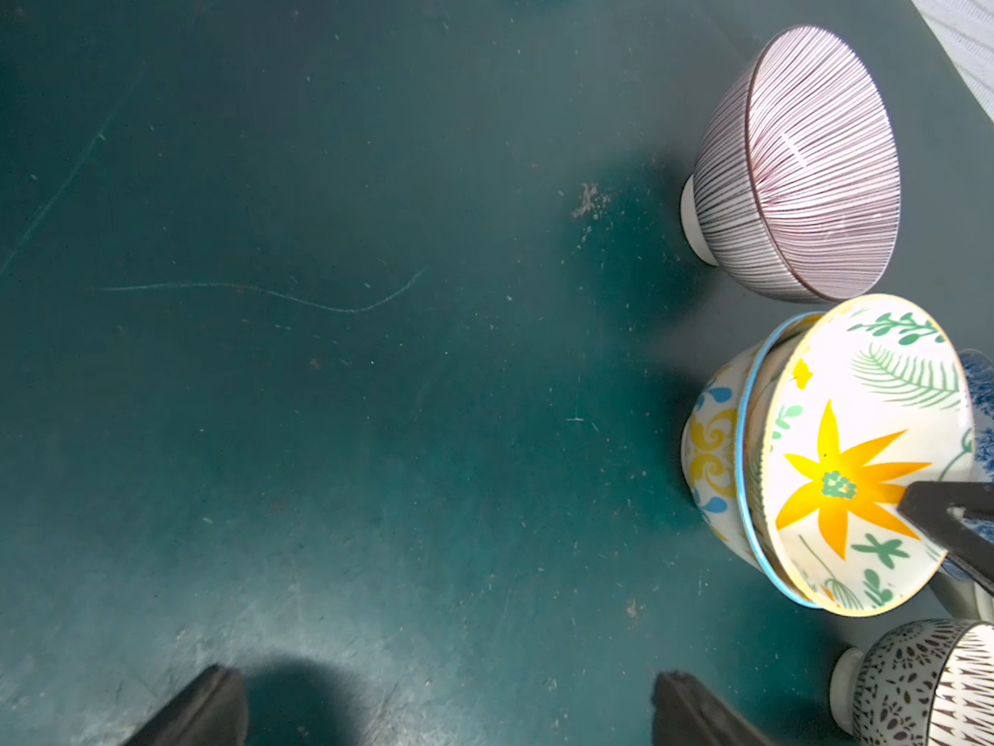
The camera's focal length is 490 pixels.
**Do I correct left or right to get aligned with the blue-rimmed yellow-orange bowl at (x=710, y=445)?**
Right.

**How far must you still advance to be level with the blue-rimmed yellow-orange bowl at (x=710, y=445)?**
4.5 inches.

